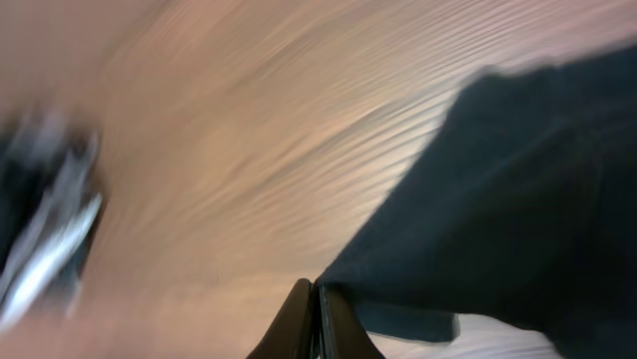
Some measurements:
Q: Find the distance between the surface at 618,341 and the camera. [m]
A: The camera is 0.186 meters from the surface at 618,341.
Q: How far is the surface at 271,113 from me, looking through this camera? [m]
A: The surface at 271,113 sits about 0.326 meters away.
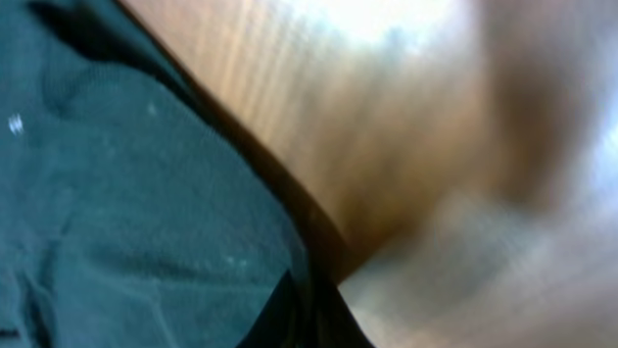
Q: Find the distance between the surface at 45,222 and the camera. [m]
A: The camera is 0.134 meters from the surface at 45,222.
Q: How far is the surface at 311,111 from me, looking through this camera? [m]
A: The surface at 311,111 sits about 0.066 meters away.
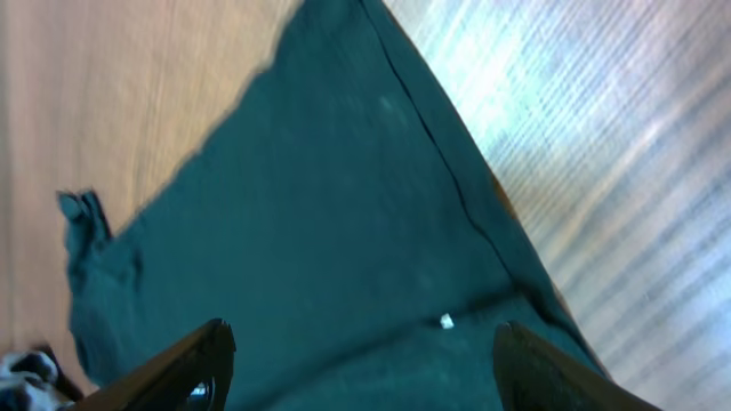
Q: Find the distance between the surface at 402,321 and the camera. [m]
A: The camera is 0.211 meters from the surface at 402,321.
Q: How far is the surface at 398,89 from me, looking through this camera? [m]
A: The surface at 398,89 sits about 0.182 meters away.
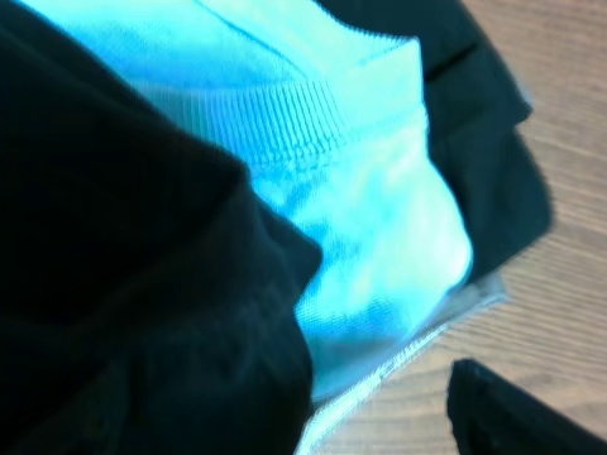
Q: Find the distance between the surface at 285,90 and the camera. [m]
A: The camera is 0.094 meters from the surface at 285,90.
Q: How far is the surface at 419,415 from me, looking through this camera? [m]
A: The surface at 419,415 sits about 0.236 meters away.
